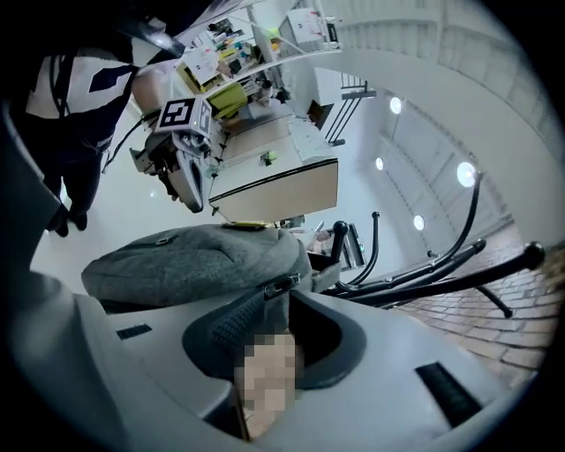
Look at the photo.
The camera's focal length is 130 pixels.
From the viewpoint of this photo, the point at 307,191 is 1.73 meters away.
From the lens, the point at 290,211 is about 2.07 meters away.
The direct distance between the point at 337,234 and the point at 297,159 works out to 1.56 meters.
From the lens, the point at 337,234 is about 0.16 meters away.
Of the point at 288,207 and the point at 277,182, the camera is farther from the point at 288,207.
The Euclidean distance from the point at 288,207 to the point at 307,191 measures 0.40 meters.
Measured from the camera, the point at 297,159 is 1.51 meters away.
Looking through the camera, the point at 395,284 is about 0.16 meters away.
